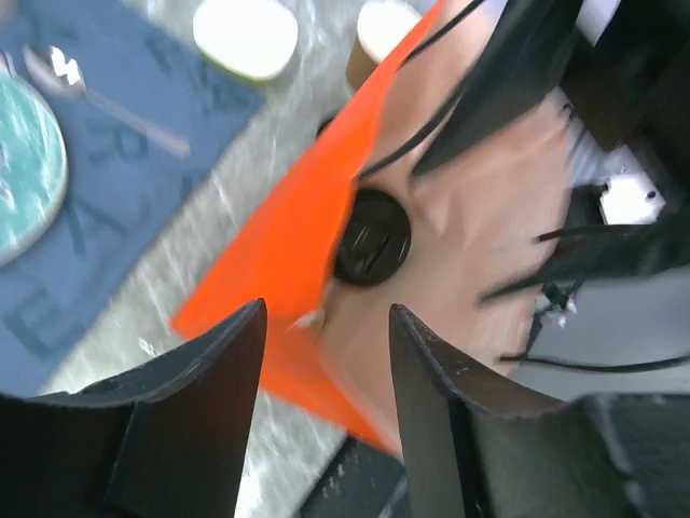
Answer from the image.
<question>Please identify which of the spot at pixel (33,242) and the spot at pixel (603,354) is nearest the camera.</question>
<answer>The spot at pixel (33,242) is closest.</answer>
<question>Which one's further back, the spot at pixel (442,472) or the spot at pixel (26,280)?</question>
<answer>Farther: the spot at pixel (26,280)</answer>
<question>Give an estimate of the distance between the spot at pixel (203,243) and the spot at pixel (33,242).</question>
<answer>That's roughly 0.14 m.</answer>
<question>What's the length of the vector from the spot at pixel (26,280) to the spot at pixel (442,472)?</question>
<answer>Close to 0.42 m.</answer>
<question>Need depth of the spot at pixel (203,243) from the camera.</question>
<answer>0.43 m from the camera.</answer>
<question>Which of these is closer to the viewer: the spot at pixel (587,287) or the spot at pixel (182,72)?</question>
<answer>Going with the spot at pixel (182,72).</answer>
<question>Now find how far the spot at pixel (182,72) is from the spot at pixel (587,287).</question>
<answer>Straight line: 0.58 m.</answer>
